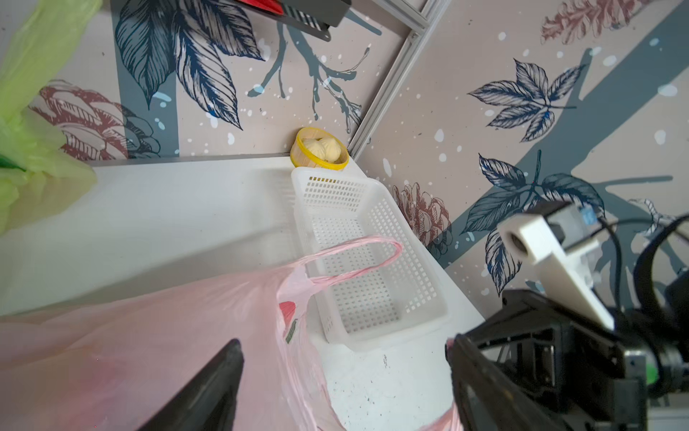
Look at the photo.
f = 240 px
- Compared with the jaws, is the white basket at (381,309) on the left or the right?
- right
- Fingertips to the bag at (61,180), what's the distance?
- 13.6 inches
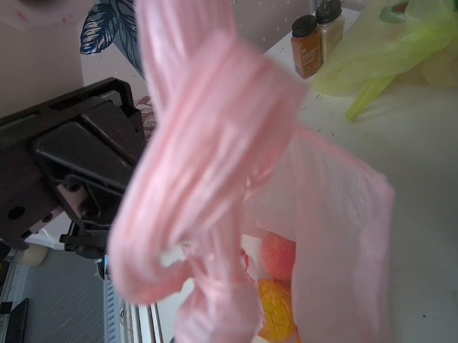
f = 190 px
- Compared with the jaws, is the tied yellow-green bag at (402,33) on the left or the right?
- right
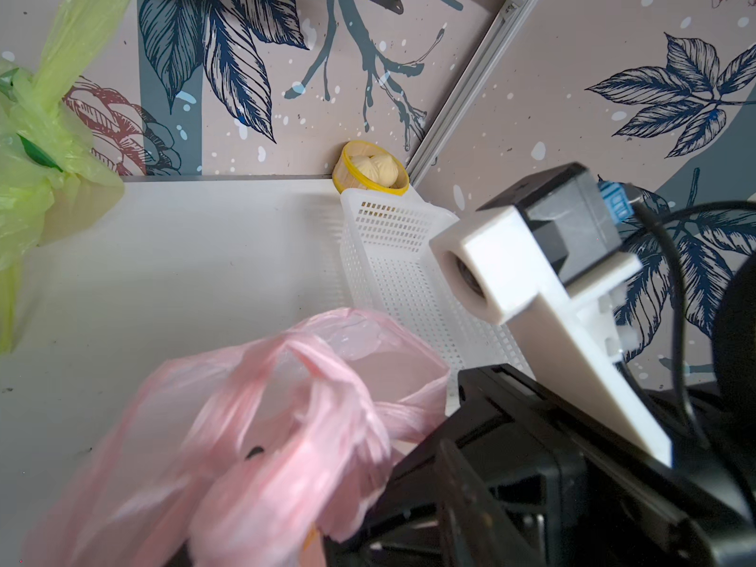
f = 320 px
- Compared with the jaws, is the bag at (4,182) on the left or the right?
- left
